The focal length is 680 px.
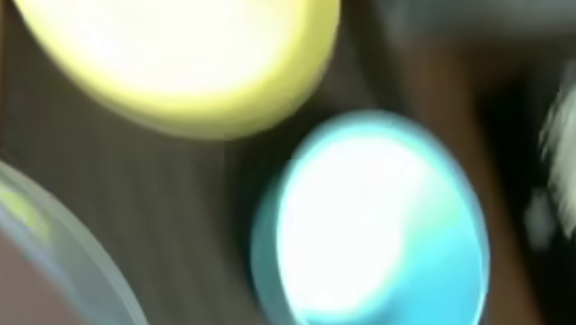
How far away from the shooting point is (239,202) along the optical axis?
346mm

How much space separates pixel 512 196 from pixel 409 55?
4.23 inches

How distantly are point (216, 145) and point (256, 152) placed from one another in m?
0.02

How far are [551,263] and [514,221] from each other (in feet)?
0.11

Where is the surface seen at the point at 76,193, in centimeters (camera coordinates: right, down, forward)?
(-9.6, 1.4, 29.9)

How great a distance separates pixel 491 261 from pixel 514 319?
38 mm

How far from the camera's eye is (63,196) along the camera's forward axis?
0.29 meters

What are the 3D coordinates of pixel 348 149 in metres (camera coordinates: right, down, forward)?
(0.029, -0.006, 0.357)

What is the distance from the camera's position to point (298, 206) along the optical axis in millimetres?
360

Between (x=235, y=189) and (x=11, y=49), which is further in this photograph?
(x=235, y=189)

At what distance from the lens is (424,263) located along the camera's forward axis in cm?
36.9

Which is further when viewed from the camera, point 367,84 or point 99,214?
point 367,84

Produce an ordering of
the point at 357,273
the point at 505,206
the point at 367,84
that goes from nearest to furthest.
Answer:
the point at 357,273 < the point at 367,84 < the point at 505,206

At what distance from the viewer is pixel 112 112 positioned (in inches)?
12.52

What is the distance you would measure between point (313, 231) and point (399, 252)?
0.05 m

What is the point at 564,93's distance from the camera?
473mm

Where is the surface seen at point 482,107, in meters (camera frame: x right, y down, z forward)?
(0.119, -0.033, 0.458)

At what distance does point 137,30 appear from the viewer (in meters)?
0.33

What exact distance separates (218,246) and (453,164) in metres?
0.17

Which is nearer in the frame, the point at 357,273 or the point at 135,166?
the point at 135,166

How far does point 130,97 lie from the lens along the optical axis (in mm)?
320

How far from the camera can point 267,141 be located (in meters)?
0.36

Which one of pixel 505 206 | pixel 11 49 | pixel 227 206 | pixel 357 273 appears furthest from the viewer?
pixel 505 206
